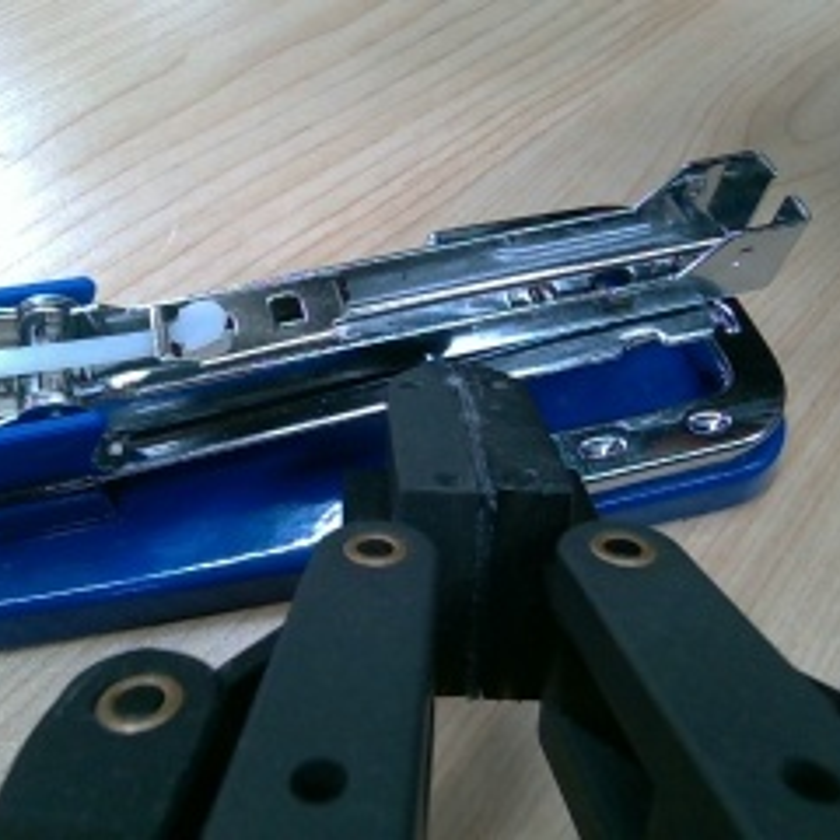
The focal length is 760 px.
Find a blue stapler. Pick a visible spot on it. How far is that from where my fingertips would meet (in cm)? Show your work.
Where the fingertips would meet: pixel (442, 433), depth ≈ 11.2 cm
Blue stapler: pixel (124, 446), depth ≈ 10.1 cm
Forward = object depth − fingertip depth = 10.1 − 11.2 = -1.1 cm
Right of the fingertips ≈ -4.3 cm
Down from the fingertips ≈ 0.1 cm
Distance = √(forward² + right² + down²) = √((-1.1)² + (-4.3)² + 0.1²) = 4.4 cm
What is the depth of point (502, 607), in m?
0.08
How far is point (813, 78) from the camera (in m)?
0.19
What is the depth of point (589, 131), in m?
0.18
